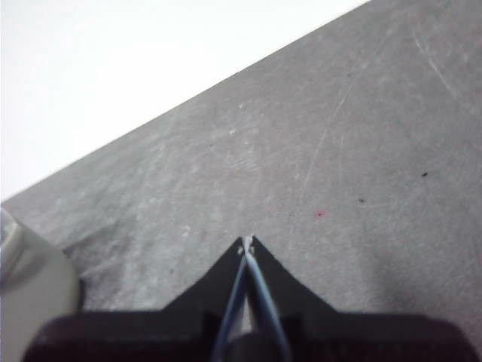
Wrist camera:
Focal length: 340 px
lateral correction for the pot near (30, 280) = left
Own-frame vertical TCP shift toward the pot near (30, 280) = down
